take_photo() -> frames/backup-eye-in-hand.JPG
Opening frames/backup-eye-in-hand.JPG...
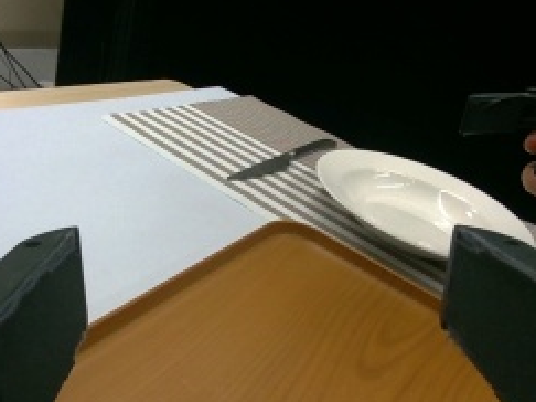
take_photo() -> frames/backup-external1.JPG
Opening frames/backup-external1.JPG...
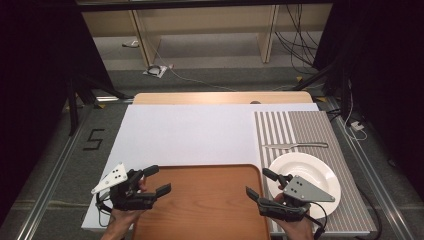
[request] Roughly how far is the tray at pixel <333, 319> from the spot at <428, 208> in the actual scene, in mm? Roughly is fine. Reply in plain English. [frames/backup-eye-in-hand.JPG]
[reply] 230mm or so.
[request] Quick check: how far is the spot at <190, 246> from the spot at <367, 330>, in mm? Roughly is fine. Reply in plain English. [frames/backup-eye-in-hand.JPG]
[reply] 139mm or so.
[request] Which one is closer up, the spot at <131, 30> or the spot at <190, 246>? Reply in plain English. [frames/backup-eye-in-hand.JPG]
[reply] It looks like the spot at <190, 246> is nearer.
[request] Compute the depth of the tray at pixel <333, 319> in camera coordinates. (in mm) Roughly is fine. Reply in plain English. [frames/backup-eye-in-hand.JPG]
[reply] Depth: 326mm.
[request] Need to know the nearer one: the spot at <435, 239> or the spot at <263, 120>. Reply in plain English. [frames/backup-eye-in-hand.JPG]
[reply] Pretty sure it's the spot at <435, 239>.
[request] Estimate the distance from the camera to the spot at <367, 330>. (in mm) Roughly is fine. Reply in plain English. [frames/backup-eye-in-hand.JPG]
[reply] The camera is 326mm from the spot at <367, 330>.
